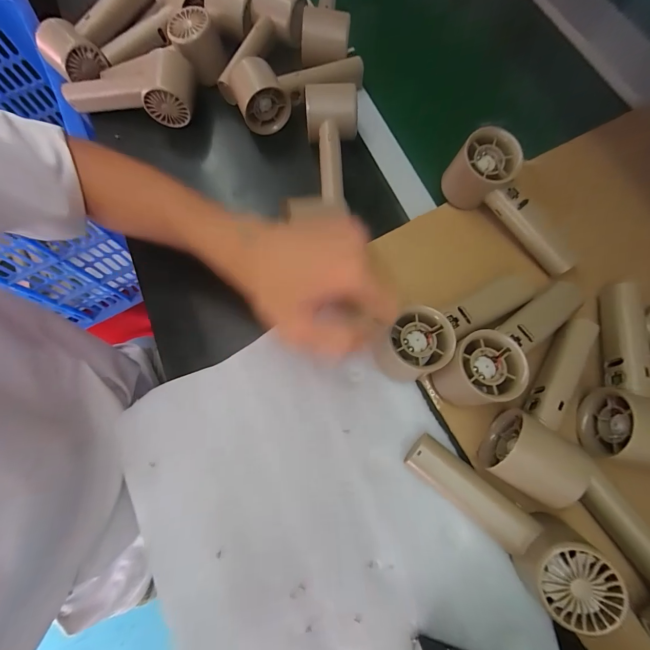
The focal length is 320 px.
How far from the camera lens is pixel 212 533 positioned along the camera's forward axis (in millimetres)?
275

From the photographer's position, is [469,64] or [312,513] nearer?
[312,513]

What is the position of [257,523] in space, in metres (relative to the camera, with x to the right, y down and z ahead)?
(-0.059, 0.173, 0.280)

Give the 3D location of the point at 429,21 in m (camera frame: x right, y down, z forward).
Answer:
(0.233, -0.674, 0.712)

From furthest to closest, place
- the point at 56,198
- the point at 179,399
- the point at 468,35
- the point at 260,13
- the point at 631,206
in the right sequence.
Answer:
1. the point at 468,35
2. the point at 260,13
3. the point at 631,206
4. the point at 179,399
5. the point at 56,198

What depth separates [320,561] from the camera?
0.268m

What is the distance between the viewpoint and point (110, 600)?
36.6cm

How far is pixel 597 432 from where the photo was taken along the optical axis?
0.275 metres

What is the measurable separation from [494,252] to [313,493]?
0.290 m

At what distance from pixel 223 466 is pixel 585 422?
32.3 cm

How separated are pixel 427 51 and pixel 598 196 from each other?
0.619 metres

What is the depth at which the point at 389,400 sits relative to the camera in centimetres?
30.3

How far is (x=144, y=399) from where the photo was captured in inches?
12.10

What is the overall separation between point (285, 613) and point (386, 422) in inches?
6.84

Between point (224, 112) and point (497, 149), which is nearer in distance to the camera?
point (497, 149)

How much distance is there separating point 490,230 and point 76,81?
521 millimetres

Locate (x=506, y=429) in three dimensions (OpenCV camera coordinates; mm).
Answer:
(155, 90, 275)

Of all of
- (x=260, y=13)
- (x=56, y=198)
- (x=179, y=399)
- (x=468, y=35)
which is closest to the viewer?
(x=56, y=198)

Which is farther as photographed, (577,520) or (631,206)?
(631,206)

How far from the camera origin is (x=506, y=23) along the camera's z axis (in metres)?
0.611

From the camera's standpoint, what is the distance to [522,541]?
0.243 meters

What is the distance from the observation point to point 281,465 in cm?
29.8

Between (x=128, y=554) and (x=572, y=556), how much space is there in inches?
16.97
